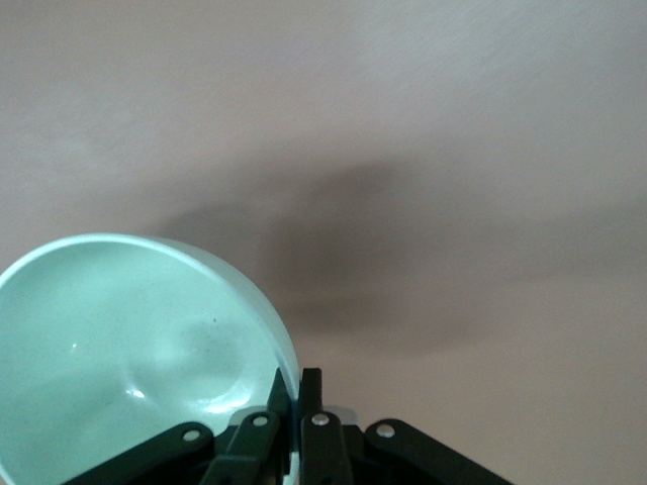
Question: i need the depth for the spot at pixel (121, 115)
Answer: About 24.7 centimeters

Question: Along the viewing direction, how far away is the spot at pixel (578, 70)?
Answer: About 20.6 centimeters

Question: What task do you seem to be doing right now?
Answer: I seem to be holding a pale green bowl or cup by its rim, perhaps to move it.

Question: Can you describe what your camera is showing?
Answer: A black gripper pinches the rim of a pale mint-green, rounded container, with a plain greyish-beige surface and a soft shadow behind it.

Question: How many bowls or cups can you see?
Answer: Just one.

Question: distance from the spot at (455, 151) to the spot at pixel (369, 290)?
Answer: About 10.5 centimeters

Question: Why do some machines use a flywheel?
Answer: A flywheel stores rotational energy and helps keep the machine's speed steady.

